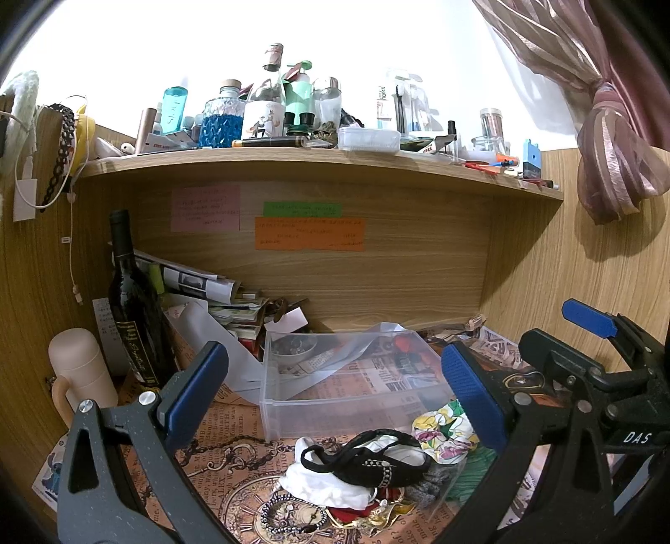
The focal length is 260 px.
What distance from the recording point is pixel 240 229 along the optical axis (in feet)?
1.508

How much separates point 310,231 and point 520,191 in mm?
377

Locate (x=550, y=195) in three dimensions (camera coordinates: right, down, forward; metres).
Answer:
(0.357, -0.123, 0.300)

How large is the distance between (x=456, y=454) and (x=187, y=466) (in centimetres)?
29.7

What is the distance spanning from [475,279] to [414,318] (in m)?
0.185

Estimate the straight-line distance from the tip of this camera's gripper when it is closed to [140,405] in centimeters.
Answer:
9.7

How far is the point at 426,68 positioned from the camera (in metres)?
0.434

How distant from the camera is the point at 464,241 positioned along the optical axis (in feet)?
1.752

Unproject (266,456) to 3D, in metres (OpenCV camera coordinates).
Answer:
(-0.081, 0.223, 0.240)

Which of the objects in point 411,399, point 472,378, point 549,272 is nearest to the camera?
point 472,378

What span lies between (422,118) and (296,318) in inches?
17.69

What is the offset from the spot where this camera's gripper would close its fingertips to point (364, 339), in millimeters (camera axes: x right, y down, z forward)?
(51, 84, 301)

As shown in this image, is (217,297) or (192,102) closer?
(217,297)

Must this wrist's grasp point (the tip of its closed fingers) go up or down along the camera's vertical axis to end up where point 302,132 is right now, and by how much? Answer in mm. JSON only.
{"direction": "up", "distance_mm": 205}

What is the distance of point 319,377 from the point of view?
0.406m

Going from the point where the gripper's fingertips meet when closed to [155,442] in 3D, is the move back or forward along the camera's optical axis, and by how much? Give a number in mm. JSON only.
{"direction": "back", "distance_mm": 87}

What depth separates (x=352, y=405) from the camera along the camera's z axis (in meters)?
0.265

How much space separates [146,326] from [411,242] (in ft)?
1.609

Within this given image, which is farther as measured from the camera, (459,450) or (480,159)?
(480,159)

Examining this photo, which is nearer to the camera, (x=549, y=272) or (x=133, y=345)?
(x=133, y=345)

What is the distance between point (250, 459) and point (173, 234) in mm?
421

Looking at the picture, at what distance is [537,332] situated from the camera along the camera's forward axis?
98 millimetres

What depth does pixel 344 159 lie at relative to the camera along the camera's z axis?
0.822 feet

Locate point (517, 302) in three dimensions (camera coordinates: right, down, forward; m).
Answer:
(0.388, 0.068, 0.442)

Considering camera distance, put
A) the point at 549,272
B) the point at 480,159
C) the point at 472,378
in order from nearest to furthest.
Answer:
the point at 472,378, the point at 480,159, the point at 549,272

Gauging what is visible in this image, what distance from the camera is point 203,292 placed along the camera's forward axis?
13.60 inches

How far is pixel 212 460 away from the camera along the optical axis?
0.707 ft
